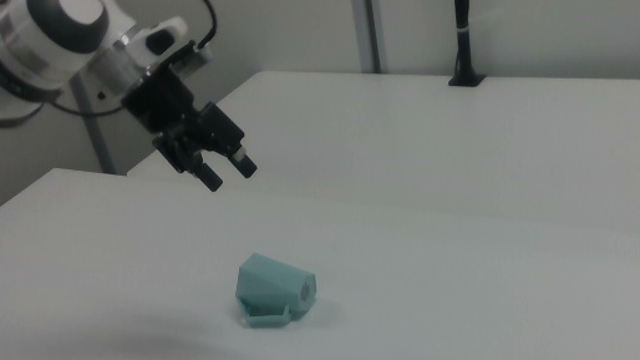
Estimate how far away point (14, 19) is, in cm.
78.6
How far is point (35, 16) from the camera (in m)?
0.78
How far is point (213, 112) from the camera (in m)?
0.92
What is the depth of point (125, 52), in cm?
89.0
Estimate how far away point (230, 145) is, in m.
0.93
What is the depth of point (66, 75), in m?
0.82
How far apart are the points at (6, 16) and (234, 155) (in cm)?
29.4
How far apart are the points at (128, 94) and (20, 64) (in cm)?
14.8
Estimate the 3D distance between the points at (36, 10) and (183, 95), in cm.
20.5
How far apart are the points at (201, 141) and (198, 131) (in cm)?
1.3
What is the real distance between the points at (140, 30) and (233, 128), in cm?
16.1
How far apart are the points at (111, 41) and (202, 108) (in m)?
0.13
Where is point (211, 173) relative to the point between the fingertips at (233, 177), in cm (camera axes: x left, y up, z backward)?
3.5, 0.8, -2.8
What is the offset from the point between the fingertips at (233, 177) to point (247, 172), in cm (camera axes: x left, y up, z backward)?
-2.4, 0.2, 4.2
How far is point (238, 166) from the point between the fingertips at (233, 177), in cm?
5.2
